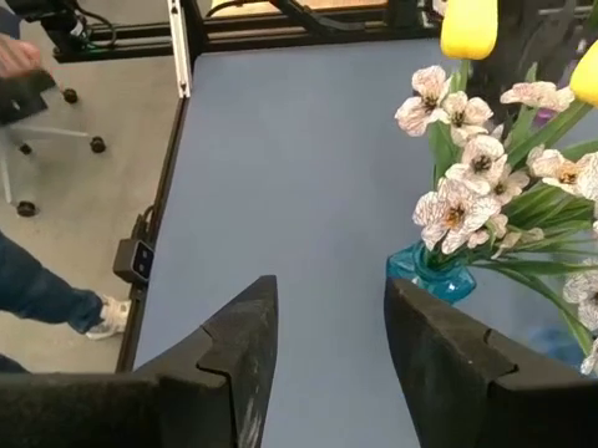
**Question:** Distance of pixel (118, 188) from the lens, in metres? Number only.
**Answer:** 1.69

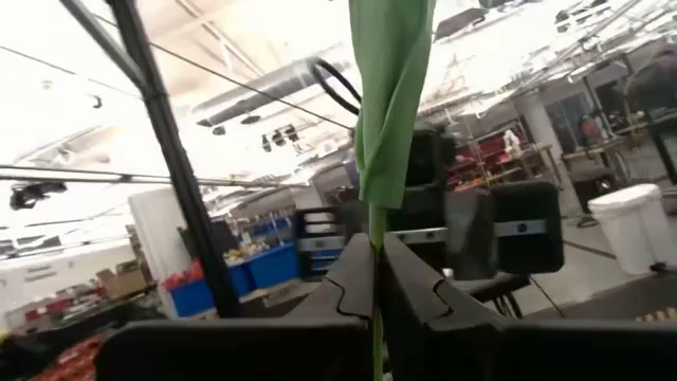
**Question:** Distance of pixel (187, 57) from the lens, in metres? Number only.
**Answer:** 3.39

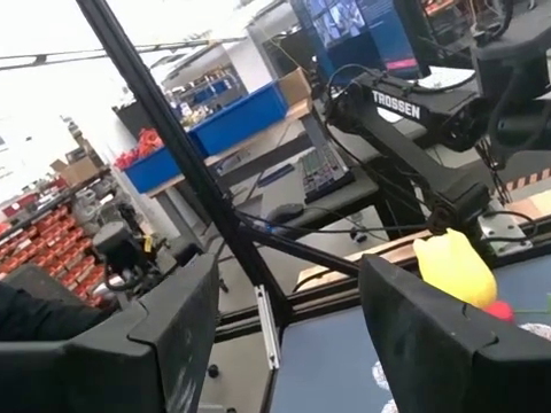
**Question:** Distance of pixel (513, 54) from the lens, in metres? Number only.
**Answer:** 0.39

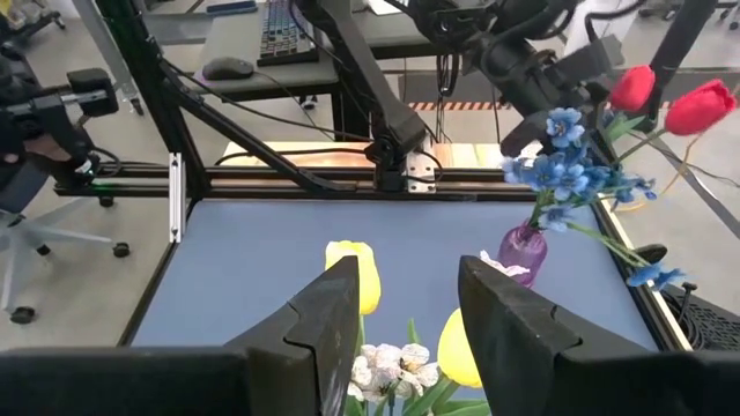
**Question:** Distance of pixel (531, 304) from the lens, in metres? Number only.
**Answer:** 0.07

